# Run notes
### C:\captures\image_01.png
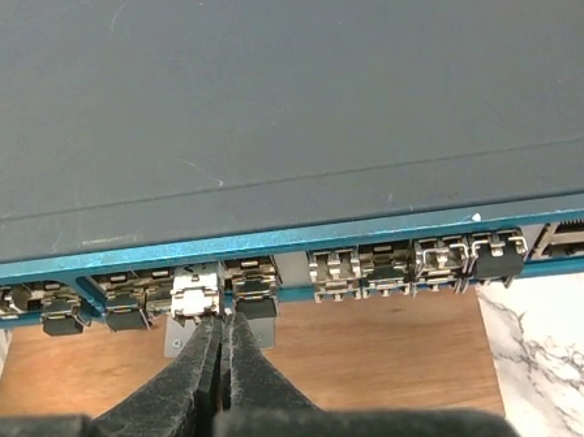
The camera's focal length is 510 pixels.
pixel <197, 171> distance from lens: 158 millimetres
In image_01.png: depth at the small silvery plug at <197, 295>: 142 millimetres
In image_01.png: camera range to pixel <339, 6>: 187 millimetres
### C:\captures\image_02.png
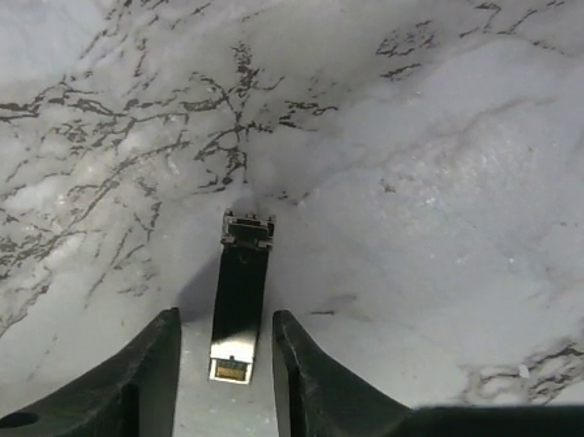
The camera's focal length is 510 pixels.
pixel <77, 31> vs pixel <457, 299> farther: pixel <457, 299>
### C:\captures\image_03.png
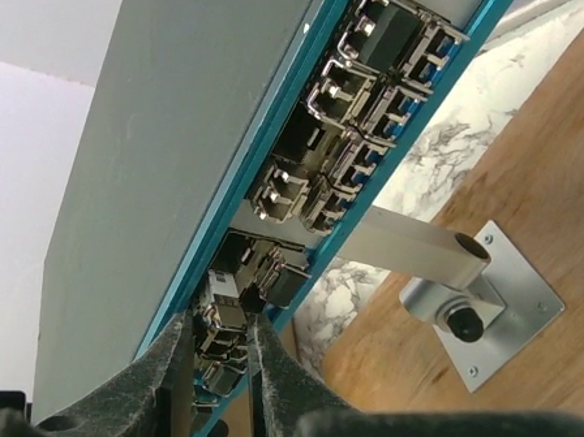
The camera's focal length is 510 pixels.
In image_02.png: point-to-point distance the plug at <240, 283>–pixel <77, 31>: 78 millimetres
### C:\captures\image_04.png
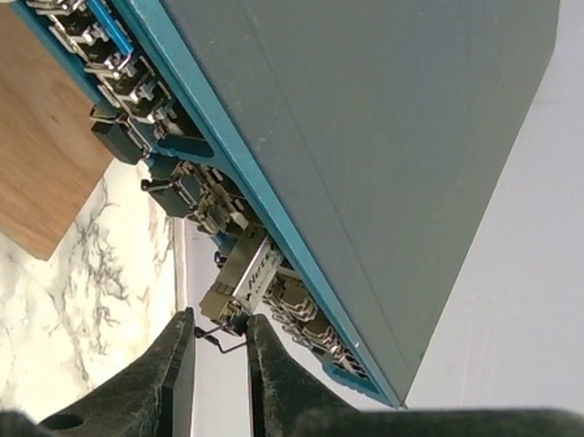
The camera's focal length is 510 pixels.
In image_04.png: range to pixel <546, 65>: 393 millimetres
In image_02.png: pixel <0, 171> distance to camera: 139 millimetres
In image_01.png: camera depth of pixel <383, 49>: 173 millimetres
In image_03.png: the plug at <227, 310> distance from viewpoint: 140 millimetres
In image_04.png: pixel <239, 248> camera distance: 146 millimetres
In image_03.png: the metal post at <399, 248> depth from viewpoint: 328 millimetres
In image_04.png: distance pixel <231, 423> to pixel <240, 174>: 545 millimetres
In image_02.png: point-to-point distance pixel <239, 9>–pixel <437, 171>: 65 millimetres
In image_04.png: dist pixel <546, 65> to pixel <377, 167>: 284 millimetres
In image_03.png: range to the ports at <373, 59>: 106 millimetres
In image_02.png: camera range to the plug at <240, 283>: 142 millimetres
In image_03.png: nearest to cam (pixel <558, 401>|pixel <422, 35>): pixel <422, 35>
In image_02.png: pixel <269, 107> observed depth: 135 millimetres
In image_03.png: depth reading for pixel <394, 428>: 33 millimetres
